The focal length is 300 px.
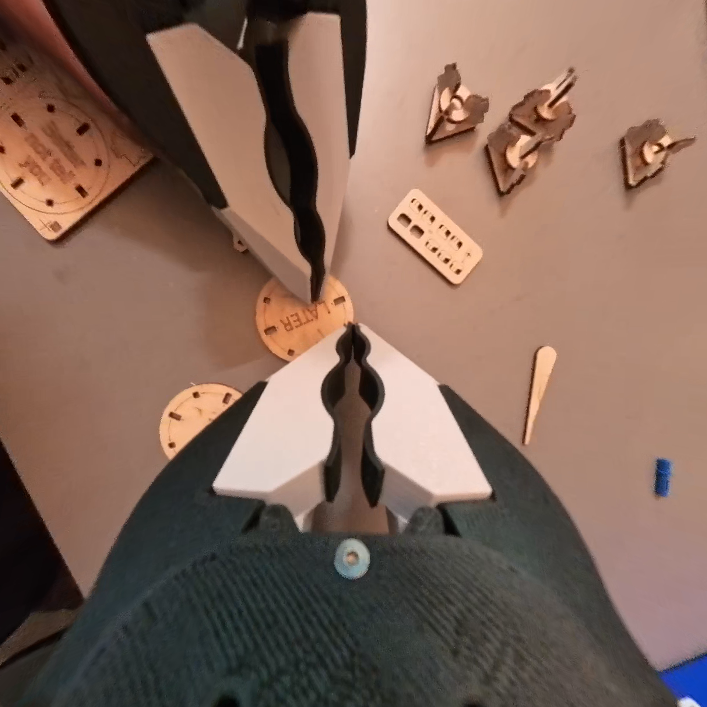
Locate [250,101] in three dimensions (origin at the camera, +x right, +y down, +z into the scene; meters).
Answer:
(-0.031, -0.076, 0.090)

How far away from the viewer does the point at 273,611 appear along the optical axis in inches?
1.73

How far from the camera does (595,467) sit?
18.7cm

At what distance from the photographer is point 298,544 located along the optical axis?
52 millimetres

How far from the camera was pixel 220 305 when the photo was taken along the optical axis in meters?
0.159

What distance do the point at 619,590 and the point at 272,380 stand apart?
10.57 inches

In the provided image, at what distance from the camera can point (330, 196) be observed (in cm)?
12.4

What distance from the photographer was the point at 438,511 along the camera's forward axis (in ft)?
0.198

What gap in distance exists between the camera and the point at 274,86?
98mm

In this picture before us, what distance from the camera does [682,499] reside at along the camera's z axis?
194 mm

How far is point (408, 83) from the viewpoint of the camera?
0.158 m

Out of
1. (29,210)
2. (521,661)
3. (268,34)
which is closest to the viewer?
(521,661)

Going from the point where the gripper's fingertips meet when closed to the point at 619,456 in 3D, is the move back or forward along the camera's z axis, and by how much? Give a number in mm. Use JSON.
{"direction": "forward", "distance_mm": 35}

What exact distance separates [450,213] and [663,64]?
0.149 meters

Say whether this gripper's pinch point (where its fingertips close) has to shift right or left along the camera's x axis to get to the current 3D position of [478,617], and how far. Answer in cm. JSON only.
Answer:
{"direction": "right", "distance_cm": 1.8}

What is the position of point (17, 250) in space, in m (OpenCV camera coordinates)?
(-0.167, -0.051, 0.148)

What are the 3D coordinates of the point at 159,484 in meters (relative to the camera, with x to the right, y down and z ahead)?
(-0.043, 0.029, 0.065)

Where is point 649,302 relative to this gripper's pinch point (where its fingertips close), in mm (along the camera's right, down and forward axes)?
(180, -16, 28)

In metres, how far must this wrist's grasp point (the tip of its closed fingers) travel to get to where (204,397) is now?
0.089

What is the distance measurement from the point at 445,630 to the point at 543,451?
0.176 metres

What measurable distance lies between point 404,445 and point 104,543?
192 mm

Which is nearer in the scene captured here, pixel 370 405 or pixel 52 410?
pixel 370 405

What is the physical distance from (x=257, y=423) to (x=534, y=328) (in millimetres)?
168

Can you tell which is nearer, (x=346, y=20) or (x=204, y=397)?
(x=346, y=20)

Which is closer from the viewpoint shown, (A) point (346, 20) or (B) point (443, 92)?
(A) point (346, 20)

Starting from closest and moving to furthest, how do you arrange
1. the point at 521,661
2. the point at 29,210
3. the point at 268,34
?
1. the point at 521,661
2. the point at 268,34
3. the point at 29,210

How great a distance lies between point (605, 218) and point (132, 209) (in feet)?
0.857
